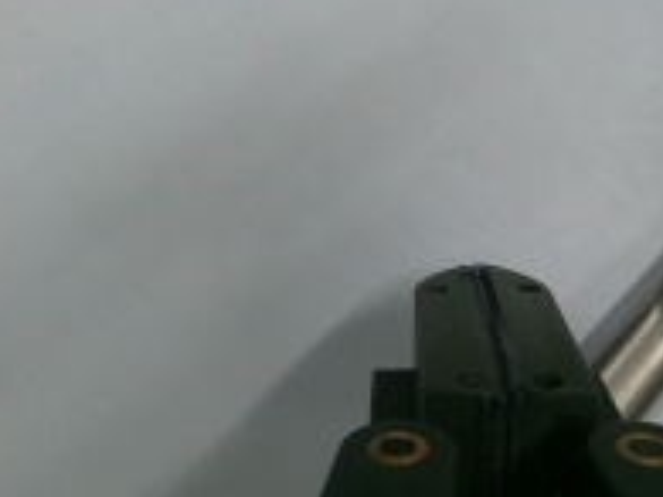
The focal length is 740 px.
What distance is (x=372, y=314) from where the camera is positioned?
4.34 inches

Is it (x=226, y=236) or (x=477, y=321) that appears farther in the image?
(x=226, y=236)

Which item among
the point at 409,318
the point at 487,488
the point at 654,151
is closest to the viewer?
the point at 487,488

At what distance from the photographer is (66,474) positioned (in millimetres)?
107

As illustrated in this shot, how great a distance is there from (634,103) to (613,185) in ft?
0.053

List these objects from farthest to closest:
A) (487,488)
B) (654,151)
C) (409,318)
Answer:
(654,151) → (409,318) → (487,488)

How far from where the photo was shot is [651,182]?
0.388ft

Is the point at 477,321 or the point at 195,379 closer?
the point at 477,321

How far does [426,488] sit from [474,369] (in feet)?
0.062

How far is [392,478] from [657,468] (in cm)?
2.4

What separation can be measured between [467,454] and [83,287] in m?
0.068

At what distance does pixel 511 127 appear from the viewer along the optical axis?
122 mm

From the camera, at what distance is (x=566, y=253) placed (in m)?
0.112

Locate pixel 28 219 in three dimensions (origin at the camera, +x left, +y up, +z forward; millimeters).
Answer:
(47, 4, 120)

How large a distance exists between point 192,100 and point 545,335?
7.3 centimetres

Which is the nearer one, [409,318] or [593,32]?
[409,318]

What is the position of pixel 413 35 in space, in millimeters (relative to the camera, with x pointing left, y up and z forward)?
(-15, 37, 129)

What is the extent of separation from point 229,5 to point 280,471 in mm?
81

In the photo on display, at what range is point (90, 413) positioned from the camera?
0.110 meters

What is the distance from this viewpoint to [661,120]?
0.122 metres

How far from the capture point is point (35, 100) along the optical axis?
0.127m

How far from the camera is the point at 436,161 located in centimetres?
12.1

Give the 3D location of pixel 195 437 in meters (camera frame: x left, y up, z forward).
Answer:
(0.019, -0.028, 0.108)
